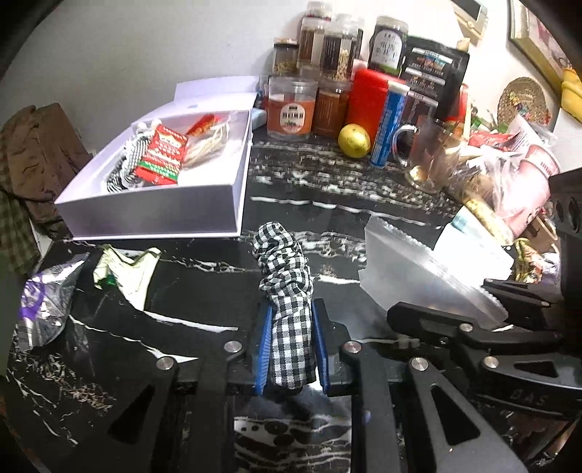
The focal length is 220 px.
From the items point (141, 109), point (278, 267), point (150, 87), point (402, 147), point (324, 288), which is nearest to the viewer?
point (278, 267)

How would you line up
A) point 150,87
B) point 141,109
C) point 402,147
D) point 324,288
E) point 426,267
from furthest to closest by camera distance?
point 141,109, point 150,87, point 402,147, point 324,288, point 426,267

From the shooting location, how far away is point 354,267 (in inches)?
7.62

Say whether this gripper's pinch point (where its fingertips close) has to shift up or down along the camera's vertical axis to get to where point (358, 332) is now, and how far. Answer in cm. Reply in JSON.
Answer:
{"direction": "down", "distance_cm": 3.0}

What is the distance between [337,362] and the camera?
7.3 centimetres

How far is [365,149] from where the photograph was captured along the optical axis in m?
0.314

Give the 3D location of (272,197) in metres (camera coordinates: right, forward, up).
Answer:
(-0.020, 0.250, 0.056)

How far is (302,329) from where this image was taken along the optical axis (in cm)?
10.1

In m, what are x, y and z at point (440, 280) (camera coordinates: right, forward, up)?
(0.074, 0.091, -0.017)

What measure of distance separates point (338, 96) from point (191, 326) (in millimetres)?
405

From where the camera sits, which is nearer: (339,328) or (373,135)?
(339,328)

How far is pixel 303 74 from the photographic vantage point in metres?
0.342

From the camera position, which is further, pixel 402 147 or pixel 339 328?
pixel 402 147

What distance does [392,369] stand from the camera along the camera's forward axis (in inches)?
2.65

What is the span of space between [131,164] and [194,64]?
0.423m

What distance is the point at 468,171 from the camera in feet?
0.825

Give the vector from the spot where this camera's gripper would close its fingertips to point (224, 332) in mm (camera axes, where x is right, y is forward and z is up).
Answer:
(-47, 15, -26)

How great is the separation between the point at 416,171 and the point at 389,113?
101mm

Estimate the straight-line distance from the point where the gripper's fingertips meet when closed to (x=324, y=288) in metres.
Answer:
0.054

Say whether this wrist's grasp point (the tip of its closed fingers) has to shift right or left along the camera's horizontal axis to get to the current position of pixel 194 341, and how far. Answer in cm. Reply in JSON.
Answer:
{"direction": "left", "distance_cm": 6.7}

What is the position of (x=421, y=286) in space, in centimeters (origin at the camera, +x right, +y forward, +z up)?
(6.8, 9.9, -2.1)

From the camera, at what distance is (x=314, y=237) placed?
0.701 ft

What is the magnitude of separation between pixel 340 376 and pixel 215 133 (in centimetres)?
30.6

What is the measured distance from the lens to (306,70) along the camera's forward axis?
1.097ft

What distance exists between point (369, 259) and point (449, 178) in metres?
0.311

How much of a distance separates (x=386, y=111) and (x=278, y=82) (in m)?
0.176

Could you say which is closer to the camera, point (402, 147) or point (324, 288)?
point (324, 288)
